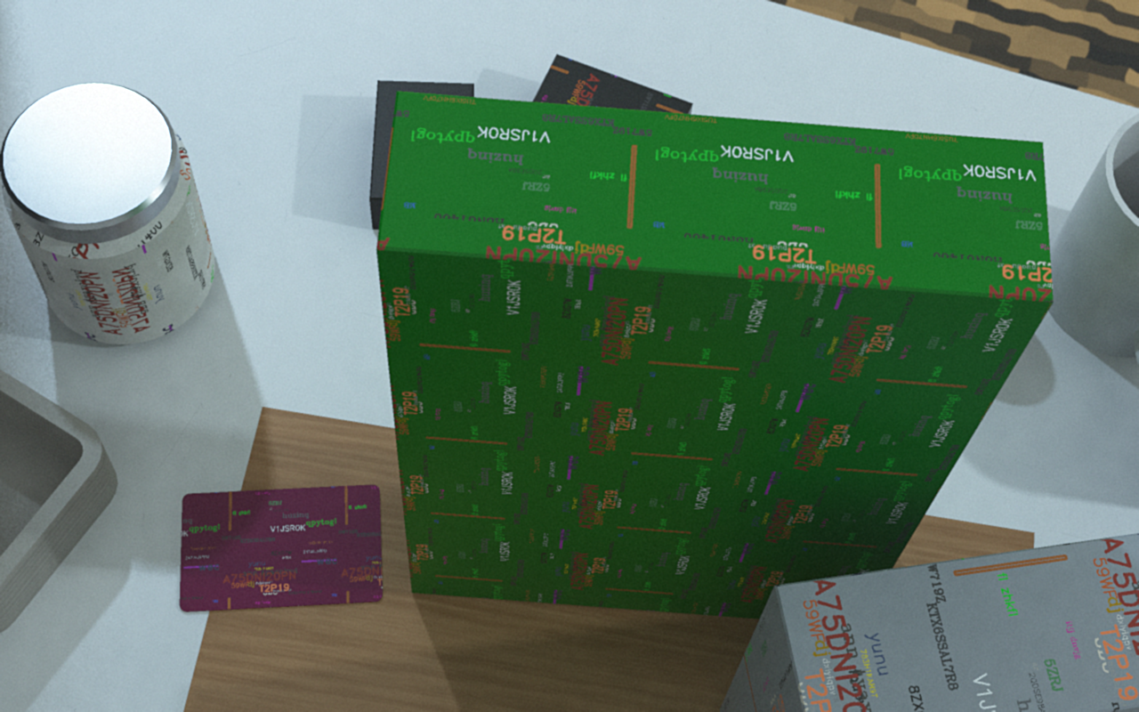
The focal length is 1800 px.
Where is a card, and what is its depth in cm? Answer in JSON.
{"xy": [280, 548], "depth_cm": 77.8}
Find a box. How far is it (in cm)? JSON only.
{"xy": [689, 343], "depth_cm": 54.6}
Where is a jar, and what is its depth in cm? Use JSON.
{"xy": [108, 212], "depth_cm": 72.9}
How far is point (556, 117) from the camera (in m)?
0.529
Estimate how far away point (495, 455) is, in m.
0.632
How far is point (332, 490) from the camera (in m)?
0.791
